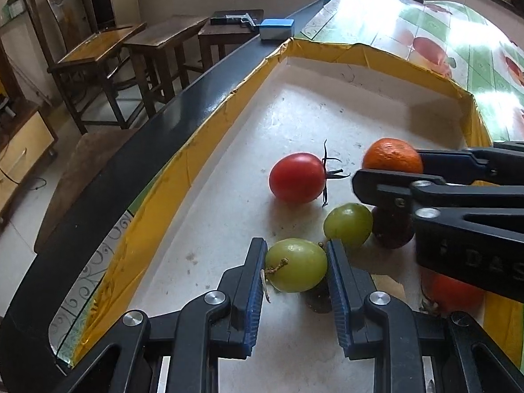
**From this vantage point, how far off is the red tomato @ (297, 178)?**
15.0 cm

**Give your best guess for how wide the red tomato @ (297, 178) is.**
3.2 cm

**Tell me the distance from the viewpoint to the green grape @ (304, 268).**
10.6 cm

